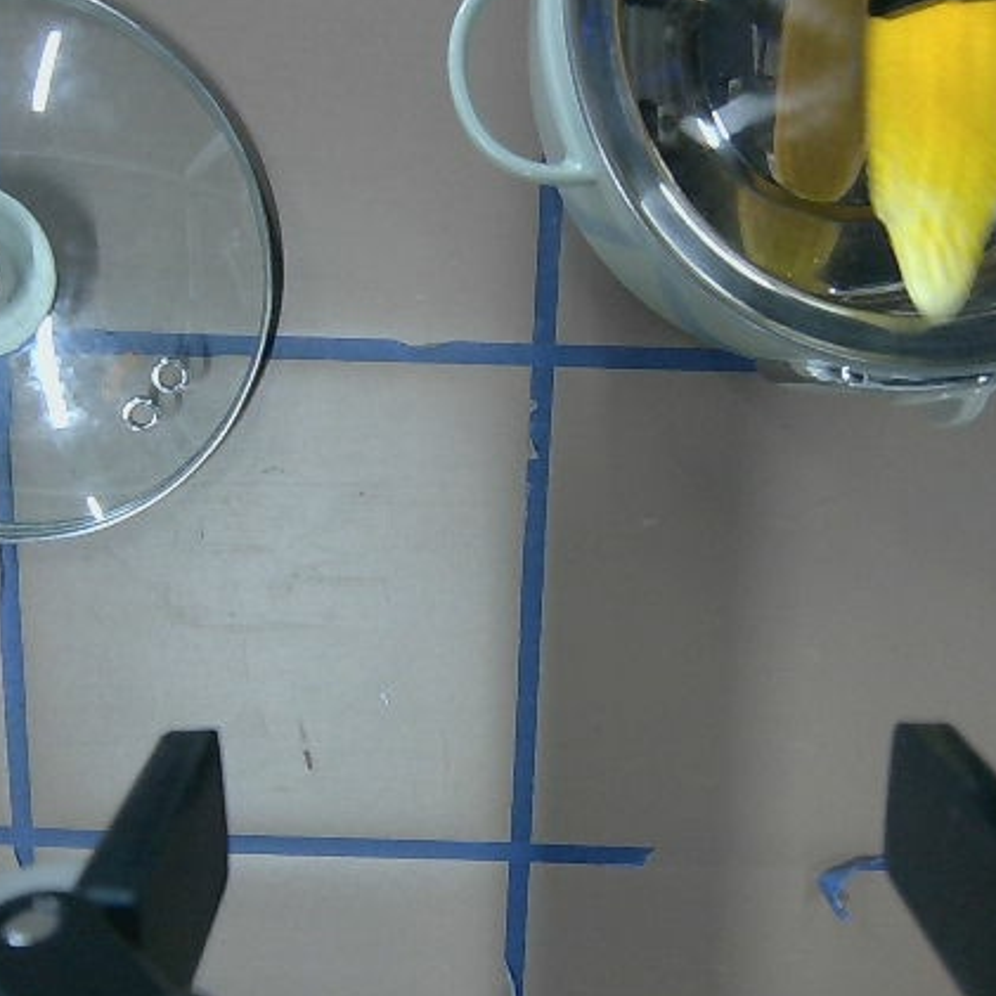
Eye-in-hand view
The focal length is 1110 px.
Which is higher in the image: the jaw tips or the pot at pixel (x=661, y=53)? In the image, the pot at pixel (x=661, y=53) appears higher than the jaw tips.
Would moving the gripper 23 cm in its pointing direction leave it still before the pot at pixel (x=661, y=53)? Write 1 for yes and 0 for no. 1
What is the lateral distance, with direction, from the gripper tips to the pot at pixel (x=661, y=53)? 5.4 cm to the right, more or less.
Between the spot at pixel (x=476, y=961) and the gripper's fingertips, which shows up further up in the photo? In the photo, the gripper's fingertips appear further up.
